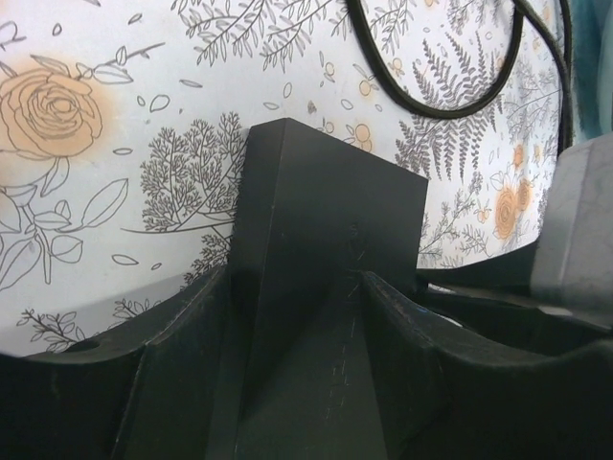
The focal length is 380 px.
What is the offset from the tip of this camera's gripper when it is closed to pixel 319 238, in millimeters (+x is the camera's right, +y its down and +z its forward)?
(10, -16, 4)

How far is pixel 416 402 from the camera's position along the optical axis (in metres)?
0.081

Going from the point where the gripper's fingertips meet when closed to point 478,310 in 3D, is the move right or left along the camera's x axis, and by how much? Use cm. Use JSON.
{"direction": "right", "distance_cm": 8.2}

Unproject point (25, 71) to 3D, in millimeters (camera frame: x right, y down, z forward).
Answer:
(-80, -48, 109)

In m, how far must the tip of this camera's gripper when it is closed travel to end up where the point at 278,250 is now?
0.016

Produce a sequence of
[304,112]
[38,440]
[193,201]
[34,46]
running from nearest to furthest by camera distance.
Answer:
[38,440], [34,46], [193,201], [304,112]

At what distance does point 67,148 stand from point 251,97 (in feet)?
0.240

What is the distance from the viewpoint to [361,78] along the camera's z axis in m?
0.200

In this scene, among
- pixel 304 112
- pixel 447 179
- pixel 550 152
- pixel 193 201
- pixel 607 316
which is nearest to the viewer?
pixel 607 316

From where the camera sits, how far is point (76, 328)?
0.398ft

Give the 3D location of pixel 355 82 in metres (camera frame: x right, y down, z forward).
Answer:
(0.030, -0.079, 0.197)

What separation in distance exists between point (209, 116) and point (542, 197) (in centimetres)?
36.9

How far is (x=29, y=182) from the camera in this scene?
111 millimetres

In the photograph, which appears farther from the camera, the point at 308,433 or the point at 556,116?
the point at 556,116

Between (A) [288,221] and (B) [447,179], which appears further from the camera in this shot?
(B) [447,179]

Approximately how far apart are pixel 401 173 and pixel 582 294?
0.123 metres

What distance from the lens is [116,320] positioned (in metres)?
0.129

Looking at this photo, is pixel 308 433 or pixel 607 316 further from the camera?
pixel 308 433

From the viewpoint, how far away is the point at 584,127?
440 mm

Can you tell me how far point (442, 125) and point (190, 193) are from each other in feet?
0.607

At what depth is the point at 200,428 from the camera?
10.6cm

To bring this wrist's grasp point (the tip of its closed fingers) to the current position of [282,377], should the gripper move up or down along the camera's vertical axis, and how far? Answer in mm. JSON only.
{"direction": "down", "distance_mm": 37}

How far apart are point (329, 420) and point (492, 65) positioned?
11.30 inches

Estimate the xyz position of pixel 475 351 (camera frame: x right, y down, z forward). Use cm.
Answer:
(3.4, 2.3, 7.2)

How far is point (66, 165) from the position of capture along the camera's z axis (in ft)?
0.385

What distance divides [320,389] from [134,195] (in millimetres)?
106

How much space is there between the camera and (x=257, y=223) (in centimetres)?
14.3
